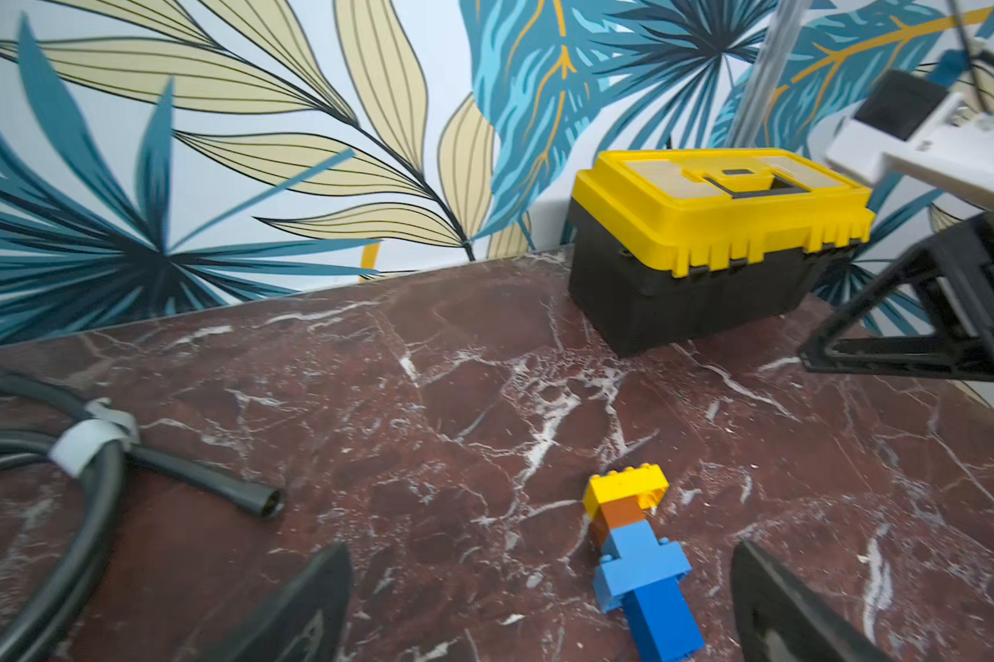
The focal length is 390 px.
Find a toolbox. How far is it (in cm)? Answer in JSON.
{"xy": [713, 233], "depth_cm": 37.6}
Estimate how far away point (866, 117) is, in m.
0.210
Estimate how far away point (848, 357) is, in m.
0.220
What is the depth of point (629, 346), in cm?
45.5
